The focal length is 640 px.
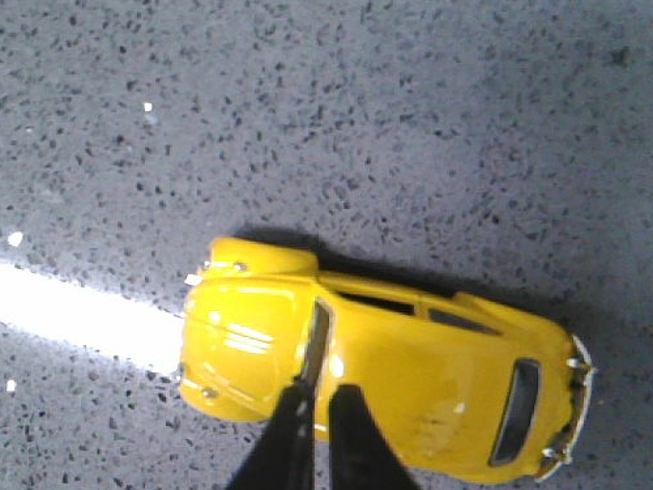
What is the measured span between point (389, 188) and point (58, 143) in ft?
0.318

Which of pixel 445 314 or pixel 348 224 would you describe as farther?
pixel 348 224

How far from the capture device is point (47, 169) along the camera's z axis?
18.6cm

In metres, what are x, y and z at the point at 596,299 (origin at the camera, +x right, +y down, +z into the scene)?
(0.075, 0.015, 0.181)

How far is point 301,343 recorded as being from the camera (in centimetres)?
15.7

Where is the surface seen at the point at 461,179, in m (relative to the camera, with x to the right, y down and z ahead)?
(0.038, -0.018, 0.182)

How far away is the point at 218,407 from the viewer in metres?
0.166

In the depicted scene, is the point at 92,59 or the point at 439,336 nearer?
the point at 439,336

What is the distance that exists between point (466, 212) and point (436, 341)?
0.048 metres

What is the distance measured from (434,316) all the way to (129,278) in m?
0.089

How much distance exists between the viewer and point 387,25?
0.182m

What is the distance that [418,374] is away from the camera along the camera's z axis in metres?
0.149

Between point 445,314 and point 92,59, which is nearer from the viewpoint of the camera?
point 445,314

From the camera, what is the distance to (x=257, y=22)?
0.601 ft

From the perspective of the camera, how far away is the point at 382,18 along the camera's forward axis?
0.182 m

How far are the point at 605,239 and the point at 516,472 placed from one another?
69 millimetres

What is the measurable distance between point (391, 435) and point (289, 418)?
0.059m

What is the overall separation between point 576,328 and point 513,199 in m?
0.040

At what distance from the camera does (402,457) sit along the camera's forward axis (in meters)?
0.151

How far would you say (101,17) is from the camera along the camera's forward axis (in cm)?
18.5

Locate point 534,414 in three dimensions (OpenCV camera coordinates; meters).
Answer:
(0.050, 0.041, 0.156)
